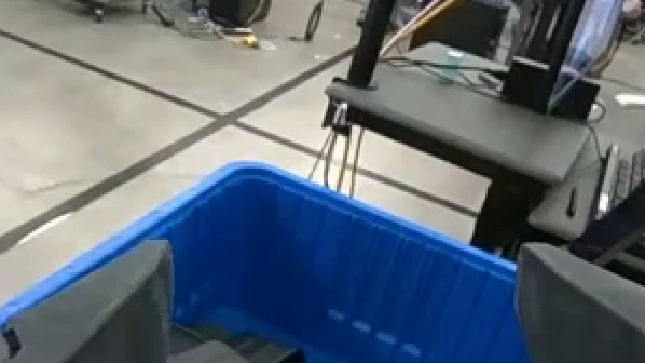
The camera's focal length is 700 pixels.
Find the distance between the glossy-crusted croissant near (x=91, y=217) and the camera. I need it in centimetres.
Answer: Not in frame
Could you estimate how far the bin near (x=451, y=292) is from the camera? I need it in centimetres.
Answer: 77.6 cm
